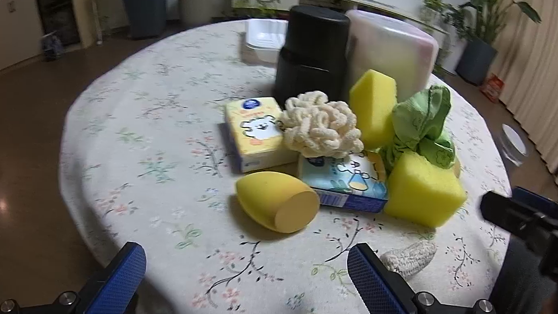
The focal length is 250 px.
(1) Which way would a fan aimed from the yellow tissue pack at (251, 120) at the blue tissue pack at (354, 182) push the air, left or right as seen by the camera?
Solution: Right
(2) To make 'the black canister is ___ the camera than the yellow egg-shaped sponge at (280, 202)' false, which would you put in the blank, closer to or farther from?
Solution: Closer to
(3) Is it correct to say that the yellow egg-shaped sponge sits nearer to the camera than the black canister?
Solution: Yes
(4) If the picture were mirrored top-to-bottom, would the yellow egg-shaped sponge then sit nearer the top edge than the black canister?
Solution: Yes
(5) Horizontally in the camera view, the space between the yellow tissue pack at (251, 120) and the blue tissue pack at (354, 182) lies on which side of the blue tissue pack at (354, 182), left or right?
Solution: Left
